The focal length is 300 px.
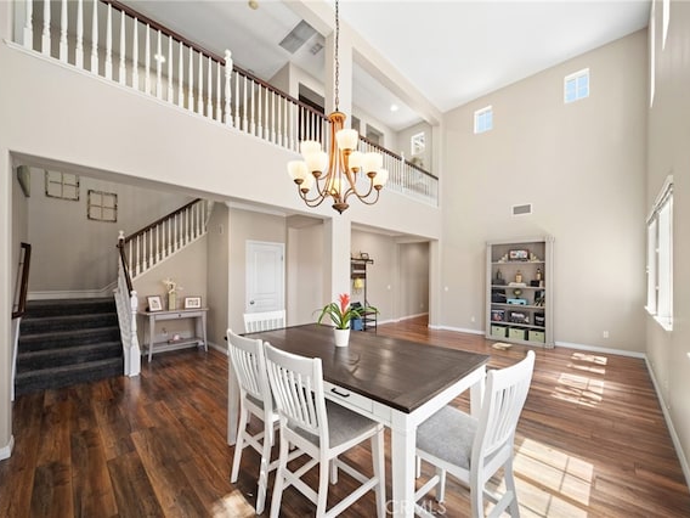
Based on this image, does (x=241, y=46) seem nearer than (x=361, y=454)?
No

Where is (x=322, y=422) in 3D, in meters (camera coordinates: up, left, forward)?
(-0.82, 0.11, 1.49)

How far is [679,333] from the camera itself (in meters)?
2.30

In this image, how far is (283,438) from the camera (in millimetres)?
1708

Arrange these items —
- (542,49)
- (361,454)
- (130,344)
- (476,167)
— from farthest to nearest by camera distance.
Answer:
(476,167) → (542,49) → (130,344) → (361,454)

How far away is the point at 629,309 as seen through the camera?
4.95 meters

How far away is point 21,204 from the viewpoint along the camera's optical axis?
424 cm

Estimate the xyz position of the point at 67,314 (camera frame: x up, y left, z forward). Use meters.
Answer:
(-0.83, 4.17, 4.56)

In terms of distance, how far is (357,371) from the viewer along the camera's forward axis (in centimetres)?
175

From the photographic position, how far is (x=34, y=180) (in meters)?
5.20

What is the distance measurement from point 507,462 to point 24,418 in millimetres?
4148

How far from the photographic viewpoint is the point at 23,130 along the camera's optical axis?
7.93 feet

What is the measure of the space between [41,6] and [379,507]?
24.1 ft

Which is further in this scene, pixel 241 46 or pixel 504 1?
pixel 241 46

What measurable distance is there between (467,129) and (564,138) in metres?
2.10

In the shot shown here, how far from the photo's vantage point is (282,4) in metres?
4.43

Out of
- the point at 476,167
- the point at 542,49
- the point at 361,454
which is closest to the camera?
the point at 361,454

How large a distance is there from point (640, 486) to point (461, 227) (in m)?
5.79

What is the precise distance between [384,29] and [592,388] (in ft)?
20.2

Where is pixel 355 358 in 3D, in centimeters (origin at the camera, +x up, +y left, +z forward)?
(-67, -7, 201)

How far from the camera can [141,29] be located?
15.8 ft

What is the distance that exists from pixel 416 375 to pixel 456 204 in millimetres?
6414
